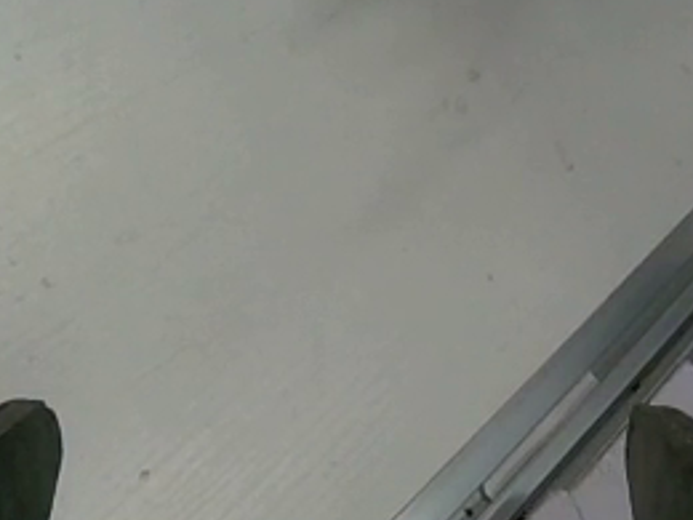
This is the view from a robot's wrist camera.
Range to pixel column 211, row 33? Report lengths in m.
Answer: 0.366 m
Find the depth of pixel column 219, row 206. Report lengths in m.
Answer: 0.355 m
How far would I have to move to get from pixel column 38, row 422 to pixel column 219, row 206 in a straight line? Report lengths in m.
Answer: 0.208 m
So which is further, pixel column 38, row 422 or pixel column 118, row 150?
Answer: pixel column 118, row 150
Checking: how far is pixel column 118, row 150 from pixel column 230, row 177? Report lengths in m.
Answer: 0.039 m
